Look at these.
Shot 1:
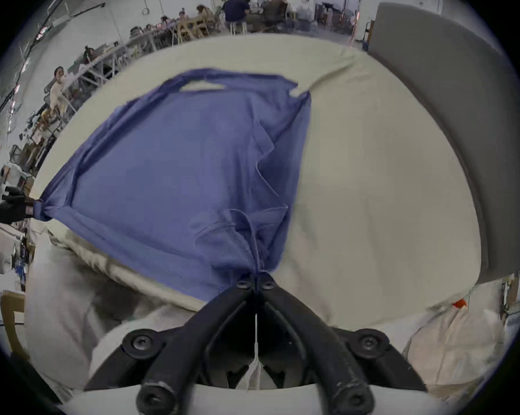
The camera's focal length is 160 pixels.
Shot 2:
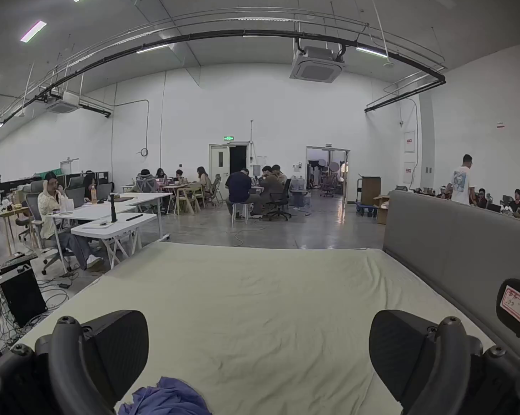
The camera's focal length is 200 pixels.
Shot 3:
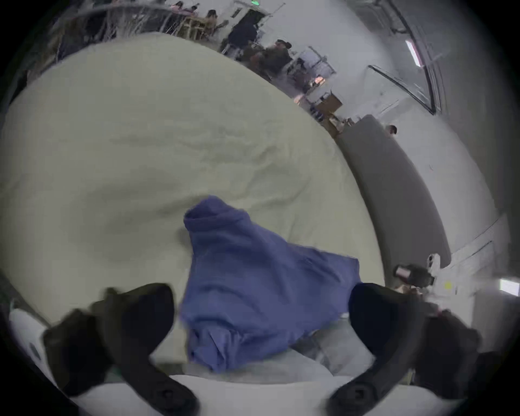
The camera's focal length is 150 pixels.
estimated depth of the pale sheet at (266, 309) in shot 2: 83.7 centimetres
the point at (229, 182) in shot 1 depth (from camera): 18.2 centimetres
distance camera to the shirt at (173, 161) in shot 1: 20.0 centimetres
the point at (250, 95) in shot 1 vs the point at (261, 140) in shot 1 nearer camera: The point at (261, 140) in shot 1
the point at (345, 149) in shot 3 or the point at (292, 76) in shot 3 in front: The point at (345, 149) in shot 3
